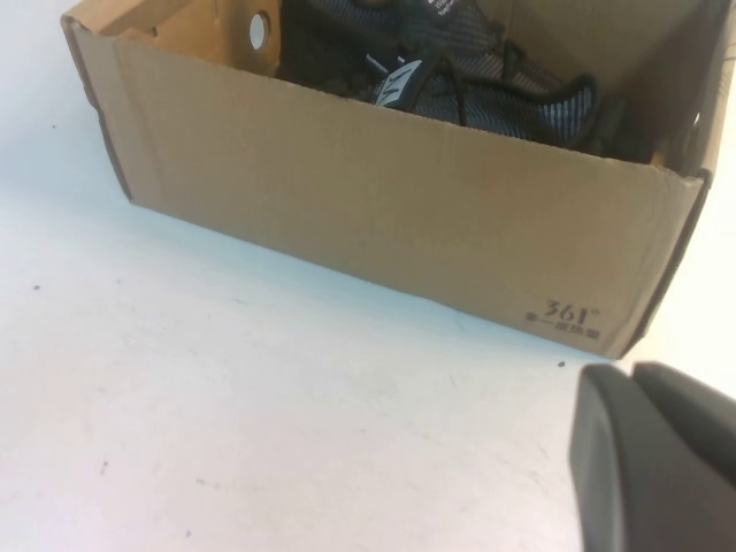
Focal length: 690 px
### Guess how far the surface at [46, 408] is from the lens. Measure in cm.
The surface at [46, 408] sits 34.9 cm from the camera.

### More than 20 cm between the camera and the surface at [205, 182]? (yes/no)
Yes.

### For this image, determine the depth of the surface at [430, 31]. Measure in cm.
The z-distance from the camera to the surface at [430, 31] is 42.4 cm.

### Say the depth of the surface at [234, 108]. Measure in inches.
Measured from the camera, the surface at [234, 108] is 13.3 in away.

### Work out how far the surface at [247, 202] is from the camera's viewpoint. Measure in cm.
The z-distance from the camera to the surface at [247, 202] is 39.1 cm.

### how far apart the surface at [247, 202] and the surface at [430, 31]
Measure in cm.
The segment joining the surface at [247, 202] and the surface at [430, 31] has a length of 15.5 cm.

